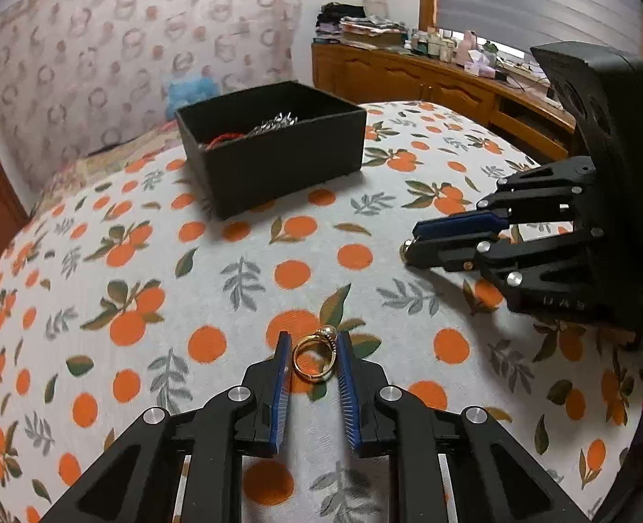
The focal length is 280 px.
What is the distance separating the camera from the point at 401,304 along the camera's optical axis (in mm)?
147

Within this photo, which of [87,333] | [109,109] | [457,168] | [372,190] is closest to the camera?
[87,333]

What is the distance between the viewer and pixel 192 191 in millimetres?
216

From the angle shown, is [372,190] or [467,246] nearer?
[467,246]

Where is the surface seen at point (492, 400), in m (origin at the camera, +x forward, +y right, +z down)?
(0.109, 0.086, 0.068)

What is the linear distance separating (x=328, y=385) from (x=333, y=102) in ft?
0.717

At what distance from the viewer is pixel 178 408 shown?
0.349ft

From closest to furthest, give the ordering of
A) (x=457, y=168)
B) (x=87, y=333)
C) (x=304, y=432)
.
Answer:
(x=304, y=432)
(x=87, y=333)
(x=457, y=168)

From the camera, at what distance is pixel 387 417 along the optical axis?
0.225 ft

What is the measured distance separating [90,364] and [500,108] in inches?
57.88

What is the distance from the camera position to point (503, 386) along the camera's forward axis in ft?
0.372

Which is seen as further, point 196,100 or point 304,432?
point 196,100

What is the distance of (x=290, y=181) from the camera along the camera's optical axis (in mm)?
201

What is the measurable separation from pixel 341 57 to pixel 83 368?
2125 mm

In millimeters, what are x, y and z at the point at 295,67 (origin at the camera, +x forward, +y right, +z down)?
(1829, -195, -1527)

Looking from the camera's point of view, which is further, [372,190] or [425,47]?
[425,47]

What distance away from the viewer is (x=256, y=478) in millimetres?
89

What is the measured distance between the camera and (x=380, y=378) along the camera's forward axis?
0.086m

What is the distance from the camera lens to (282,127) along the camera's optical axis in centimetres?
16.5

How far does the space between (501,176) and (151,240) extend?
33.3 cm

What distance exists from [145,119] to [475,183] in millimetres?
2066

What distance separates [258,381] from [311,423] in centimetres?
4.5

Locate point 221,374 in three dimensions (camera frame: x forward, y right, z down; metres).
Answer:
(0.120, -0.047, 0.053)
